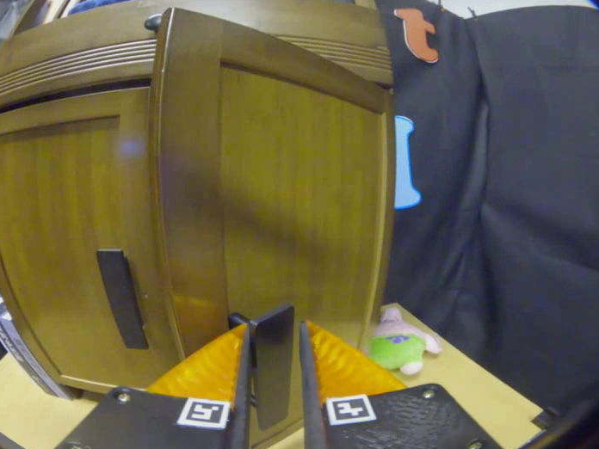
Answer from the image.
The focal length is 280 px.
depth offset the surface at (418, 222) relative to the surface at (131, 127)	614 mm
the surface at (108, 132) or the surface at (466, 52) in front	the surface at (108, 132)
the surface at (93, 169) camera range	217 mm
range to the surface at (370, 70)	268 mm
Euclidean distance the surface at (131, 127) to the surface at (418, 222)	835 mm
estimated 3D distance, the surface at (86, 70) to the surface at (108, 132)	96 mm
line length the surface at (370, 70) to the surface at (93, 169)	333 mm
